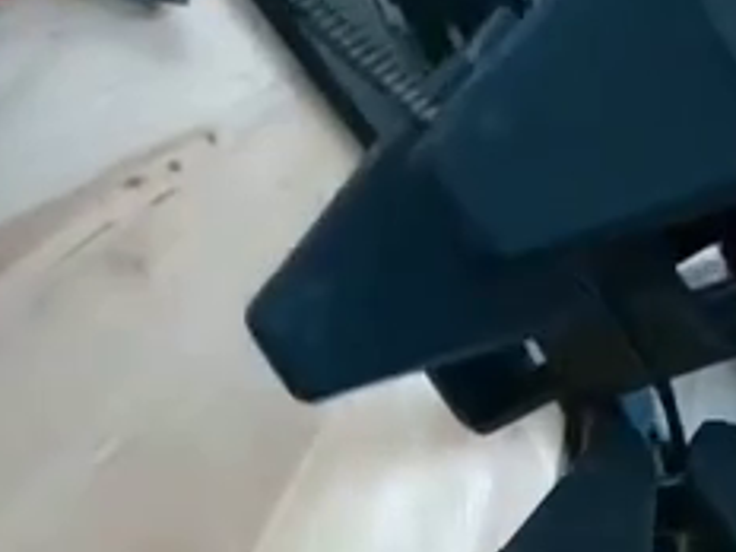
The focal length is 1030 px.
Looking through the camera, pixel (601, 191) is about eighty-six millimetres away.
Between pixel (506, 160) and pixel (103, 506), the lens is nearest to pixel (506, 160).
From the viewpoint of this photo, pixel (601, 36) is ninety-two millimetres away.
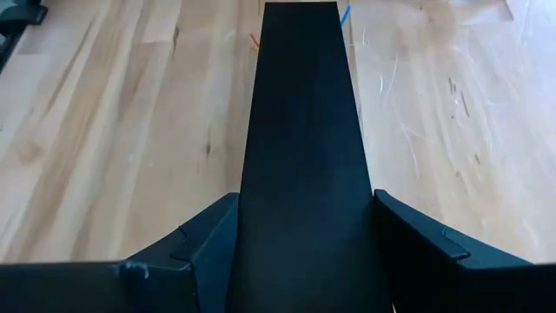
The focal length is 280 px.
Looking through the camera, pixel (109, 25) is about three hundred two millimetres away.
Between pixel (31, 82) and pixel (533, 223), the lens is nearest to pixel (533, 223).
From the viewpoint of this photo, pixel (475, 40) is two hundred twenty-eight millimetres away.
